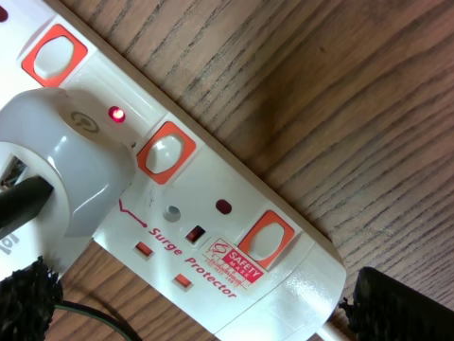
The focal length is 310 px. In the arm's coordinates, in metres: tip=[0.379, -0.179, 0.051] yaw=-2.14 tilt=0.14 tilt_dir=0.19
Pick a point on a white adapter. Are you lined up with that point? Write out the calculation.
White adapter: at (43, 140)
Going straight down, the gripper lands at: (214, 231)
Error right in the picture ≈ -0.046 m
Error up in the picture ≈ 0.043 m
Picture right, in the arm's axes = (cos(yaw), sin(yaw)) = (cos(-2.14), sin(-2.14)) = (-0.539, -0.842)
Picture up, in the arm's axes = (-sin(yaw), cos(yaw)) = (0.842, -0.539)
Move = error right × picture right + error up × picture up = -0.046 × (-0.539, -0.842) + 0.043 × (0.842, -0.539) = (0.061, 0.016) m
Goal = tip + move = (0.379, -0.179) + (0.061, 0.016) = (0.440, -0.163) m
Distance to move = √(0.061² + 0.016²) = 0.063 m
Lined up (within 0.02 m)? 0.063 ≥ 0.02, so no
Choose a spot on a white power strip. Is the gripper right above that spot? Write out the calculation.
White power strip: at (202, 230)
Going straight down, the gripper lands at: (214, 231)
Error right in the picture ≈ -0.004 m
Error up in the picture ≈ 0.000 m
Picture right, in the arm's axes = (cos(yaw), sin(yaw)) = (cos(-2.14), sin(-2.14)) = (-0.539, -0.842)
Picture up, in the arm's axes = (-sin(yaw), cos(yaw)) = (0.842, -0.539)
Move = error right × picture right + error up × picture up = -0.004 × (-0.539, -0.842) + 0.000 × (0.842, -0.539) = (0.002, 0.003) m
Goal = tip + move = (0.379, -0.179) + (0.002, 0.003) = (0.381, -0.176) m
Distance to move = √(0.002² + 0.003²) = 0.004 m
Lined up (within 0.02 m)? 0.004 < 0.02, so yes
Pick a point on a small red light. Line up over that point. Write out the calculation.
Small red light: at (116, 113)
Going straight down, the gripper lands at: (214, 231)
Error right in the picture ≈ -0.037 m
Error up in the picture ≈ 0.046 m
Picture right, in the arm's axes = (cos(yaw), sin(yaw)) = (cos(-2.14), sin(-2.14)) = (-0.539, -0.842)
Picture up, in the arm's axes = (-sin(yaw), cos(yaw)) = (0.842, -0.539)
Move = error right × picture right + error up × picture up = -0.037 × (-0.539, -0.842) + 0.046 × (0.842, -0.539) = (0.059, 0.006) m
Goal = tip + move = (0.379, -0.179) + (0.059, 0.006) = (0.438, -0.173) m
Distance to move = √(0.059² + 0.006²) = 0.059 m
Lined up before moving (within 0.02 m)? 0.059 ≥ 0.02, so no
